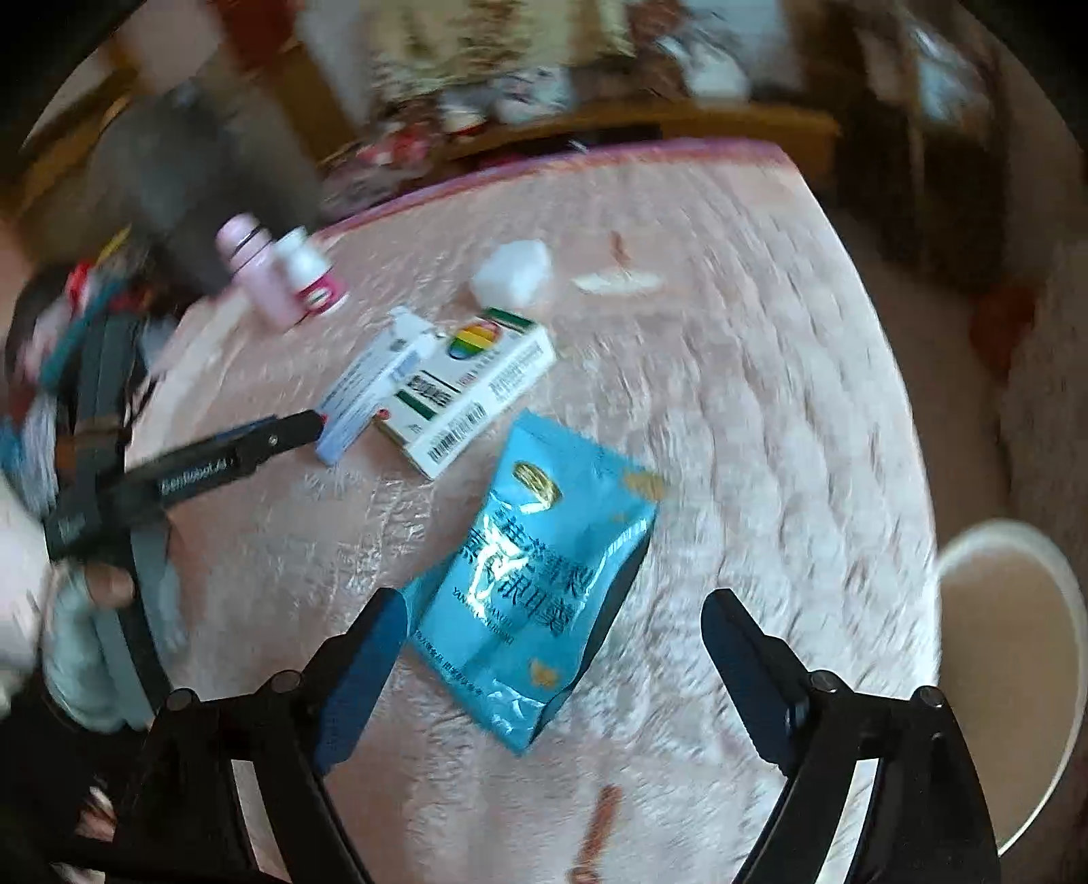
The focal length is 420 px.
[request] Which of the blue snack packet at 511,618 or the pink bottle at 247,247 leaves more empty space between itself and the bottom of the image?
[reply] the pink bottle
[request] If the pink bottle at 247,247 were pushed sideways until it fit snugly against the blue snack packet at 511,618, which way would it travel in the photo, right or left?
[reply] right
[request] Suppose a half-photo thumbnail must exclude the pink bottle at 247,247. Which half, left or right, should it show?
[reply] right
[request] A rope from the camera is just long enough to reach the pink bottle at 247,247. Would it reach the blue snack packet at 511,618 too?
[reply] yes
[request] Compared with the pink bottle at 247,247, does the blue snack packet at 511,618 have more room between it and the photo's top edge?
[reply] yes
